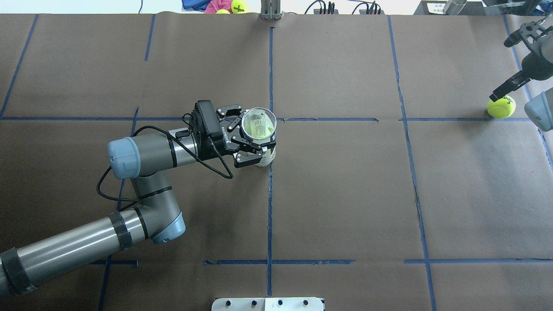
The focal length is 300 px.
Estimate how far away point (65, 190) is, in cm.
81.6
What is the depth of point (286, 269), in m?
0.748
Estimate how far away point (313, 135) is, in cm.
88.3
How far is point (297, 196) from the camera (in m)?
0.817
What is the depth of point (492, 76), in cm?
95.3
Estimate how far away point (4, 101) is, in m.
0.902
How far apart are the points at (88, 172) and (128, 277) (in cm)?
30.7
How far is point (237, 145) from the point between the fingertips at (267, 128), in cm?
9.2
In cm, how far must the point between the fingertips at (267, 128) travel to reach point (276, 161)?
17.2
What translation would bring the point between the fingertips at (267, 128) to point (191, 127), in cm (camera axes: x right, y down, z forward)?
-14.4, 0.8, -11.6
